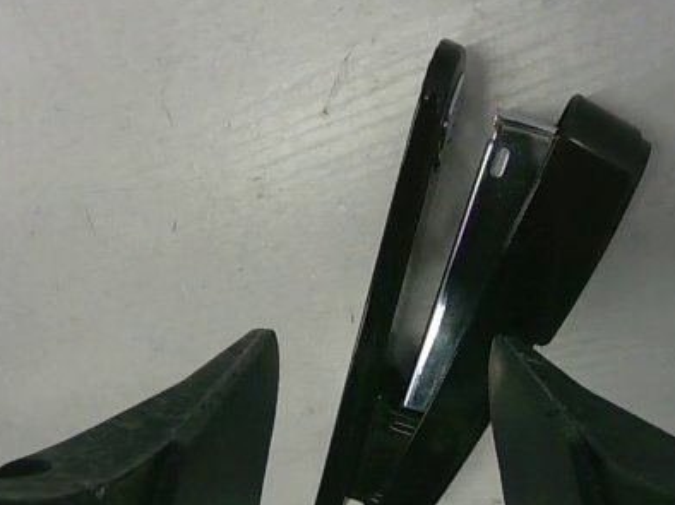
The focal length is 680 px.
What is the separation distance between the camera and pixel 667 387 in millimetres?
198

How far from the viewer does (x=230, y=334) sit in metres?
0.248

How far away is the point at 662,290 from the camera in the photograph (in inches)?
7.59

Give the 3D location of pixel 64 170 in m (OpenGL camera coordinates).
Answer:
(-0.100, 0.030, -0.257)

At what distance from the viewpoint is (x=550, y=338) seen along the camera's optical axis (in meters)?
0.181

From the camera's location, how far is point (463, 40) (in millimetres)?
198

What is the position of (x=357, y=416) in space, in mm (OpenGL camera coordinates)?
(6, -50, -207)

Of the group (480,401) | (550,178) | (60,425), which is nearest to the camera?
(550,178)

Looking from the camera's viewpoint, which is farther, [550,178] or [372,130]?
[372,130]

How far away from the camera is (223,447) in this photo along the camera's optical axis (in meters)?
0.101

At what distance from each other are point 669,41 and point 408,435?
135 millimetres

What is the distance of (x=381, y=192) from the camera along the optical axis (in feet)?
0.711

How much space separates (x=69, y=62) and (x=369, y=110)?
112 mm

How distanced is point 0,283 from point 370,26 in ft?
0.593

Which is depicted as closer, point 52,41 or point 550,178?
point 550,178

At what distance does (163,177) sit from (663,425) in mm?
186

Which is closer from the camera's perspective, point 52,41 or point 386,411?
point 386,411

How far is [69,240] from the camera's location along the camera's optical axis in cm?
26.3

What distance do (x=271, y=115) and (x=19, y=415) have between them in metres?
0.172

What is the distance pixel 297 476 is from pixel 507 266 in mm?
123

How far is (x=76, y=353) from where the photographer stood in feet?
0.899

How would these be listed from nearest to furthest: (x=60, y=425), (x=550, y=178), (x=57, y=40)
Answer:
(x=550, y=178) < (x=57, y=40) < (x=60, y=425)

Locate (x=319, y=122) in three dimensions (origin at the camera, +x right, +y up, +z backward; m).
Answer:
(-0.005, 0.042, -0.219)
